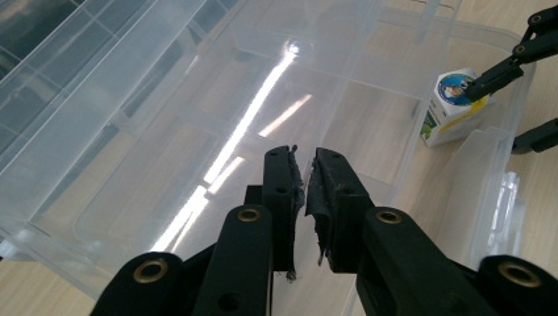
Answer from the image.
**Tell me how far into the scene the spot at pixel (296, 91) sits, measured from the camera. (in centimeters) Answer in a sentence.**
The depth of the spot at pixel (296, 91) is 38.6 cm.

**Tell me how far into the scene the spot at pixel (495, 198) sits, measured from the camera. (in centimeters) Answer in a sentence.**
The depth of the spot at pixel (495, 198) is 18.8 cm.

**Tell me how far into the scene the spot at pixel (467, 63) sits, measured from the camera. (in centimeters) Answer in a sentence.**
The depth of the spot at pixel (467, 63) is 35.4 cm.

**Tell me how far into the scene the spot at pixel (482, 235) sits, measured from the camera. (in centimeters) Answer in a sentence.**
The depth of the spot at pixel (482, 235) is 18.1 cm.

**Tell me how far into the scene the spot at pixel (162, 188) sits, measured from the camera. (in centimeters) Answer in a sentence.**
The depth of the spot at pixel (162, 188) is 34.5 cm.

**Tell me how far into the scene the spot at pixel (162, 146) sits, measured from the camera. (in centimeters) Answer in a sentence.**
The depth of the spot at pixel (162, 146) is 37.3 cm.

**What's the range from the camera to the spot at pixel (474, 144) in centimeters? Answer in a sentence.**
The z-distance from the camera to the spot at pixel (474, 144) is 23.4 cm.

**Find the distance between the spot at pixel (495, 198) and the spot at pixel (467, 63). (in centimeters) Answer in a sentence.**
The spot at pixel (495, 198) and the spot at pixel (467, 63) sit about 23.8 cm from each other.

